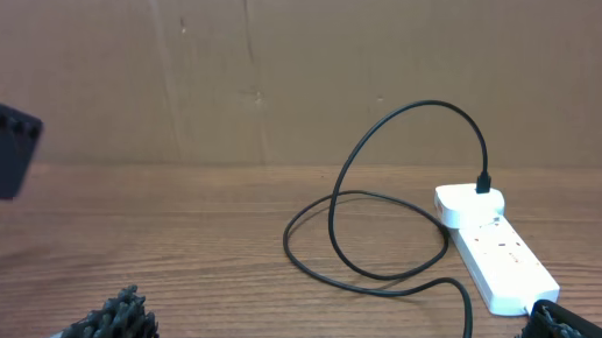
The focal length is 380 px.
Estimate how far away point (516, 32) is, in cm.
52.1
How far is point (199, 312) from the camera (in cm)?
34.3
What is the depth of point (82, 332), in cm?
7.1
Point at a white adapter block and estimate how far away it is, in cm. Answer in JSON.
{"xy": [468, 208], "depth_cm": 39.7}
